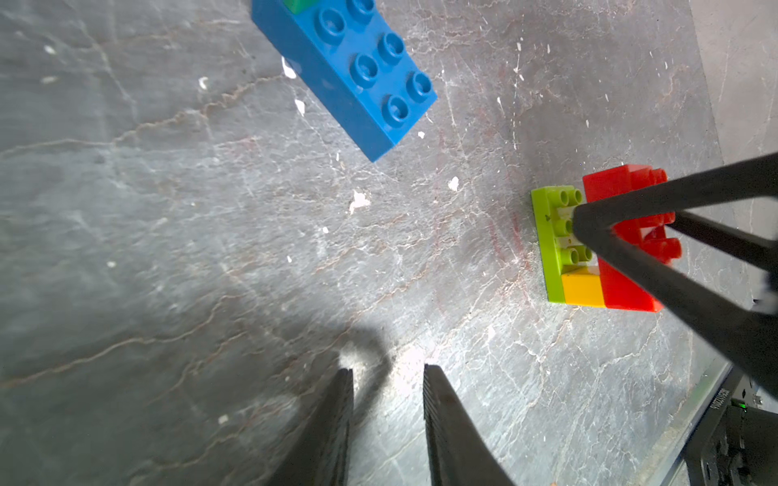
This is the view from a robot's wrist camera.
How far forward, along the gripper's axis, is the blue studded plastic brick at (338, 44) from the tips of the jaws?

Around 4.5 cm to go.

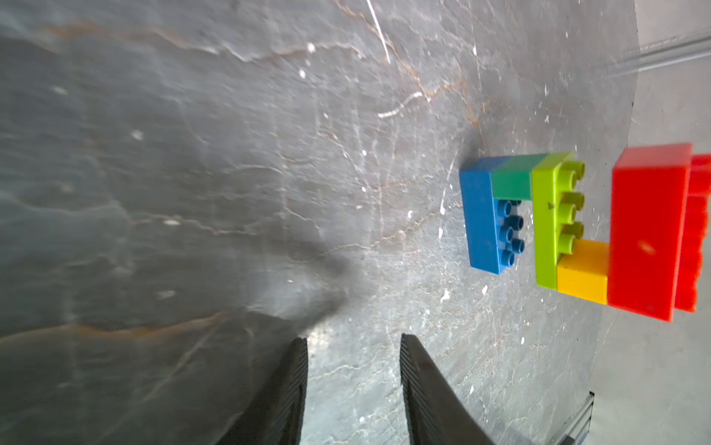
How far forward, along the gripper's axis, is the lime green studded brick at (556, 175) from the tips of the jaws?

Around 5.0 cm to go.

